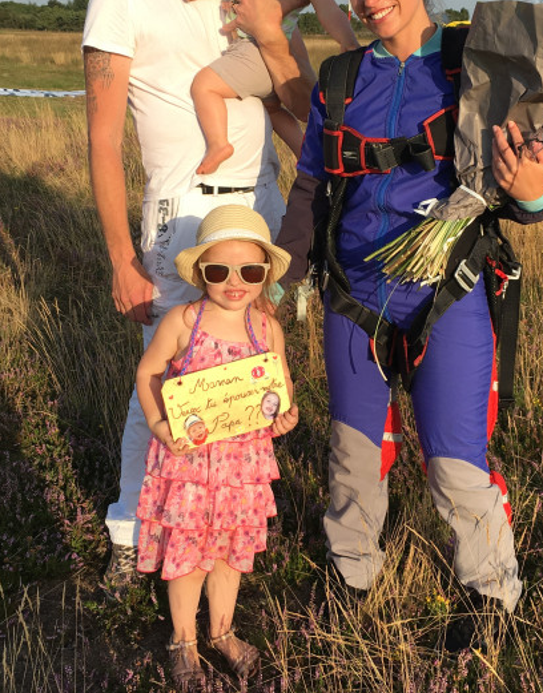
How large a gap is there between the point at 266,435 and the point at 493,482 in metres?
0.89

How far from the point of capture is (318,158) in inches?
111

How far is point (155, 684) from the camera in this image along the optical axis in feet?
9.43

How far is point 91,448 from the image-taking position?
171 inches

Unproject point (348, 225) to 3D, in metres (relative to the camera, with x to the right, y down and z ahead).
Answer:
(0.29, -0.46, 2.76)

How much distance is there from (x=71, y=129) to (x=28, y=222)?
23.0 feet

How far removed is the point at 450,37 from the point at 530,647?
87.5 inches

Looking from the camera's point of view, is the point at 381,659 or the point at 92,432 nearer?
the point at 381,659

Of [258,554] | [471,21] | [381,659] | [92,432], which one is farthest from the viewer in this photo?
[92,432]

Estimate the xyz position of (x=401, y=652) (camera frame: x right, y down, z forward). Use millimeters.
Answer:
(466, 1089, 2718)

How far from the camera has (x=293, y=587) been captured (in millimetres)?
3445

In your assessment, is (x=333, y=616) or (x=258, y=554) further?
(x=258, y=554)

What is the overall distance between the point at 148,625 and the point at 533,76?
2.65 meters

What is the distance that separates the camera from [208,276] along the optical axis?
8.34 feet

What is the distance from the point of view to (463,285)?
2.55 metres

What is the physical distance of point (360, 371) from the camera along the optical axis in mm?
2857

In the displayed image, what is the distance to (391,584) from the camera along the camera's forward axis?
10.0ft

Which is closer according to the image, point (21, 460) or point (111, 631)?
point (111, 631)

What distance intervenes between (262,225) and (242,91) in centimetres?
70

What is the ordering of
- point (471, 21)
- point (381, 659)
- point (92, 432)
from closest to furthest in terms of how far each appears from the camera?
point (471, 21), point (381, 659), point (92, 432)

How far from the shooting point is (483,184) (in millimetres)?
2369

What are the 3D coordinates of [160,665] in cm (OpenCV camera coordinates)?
(-43, 124, 300)

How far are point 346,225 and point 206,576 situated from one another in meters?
1.59
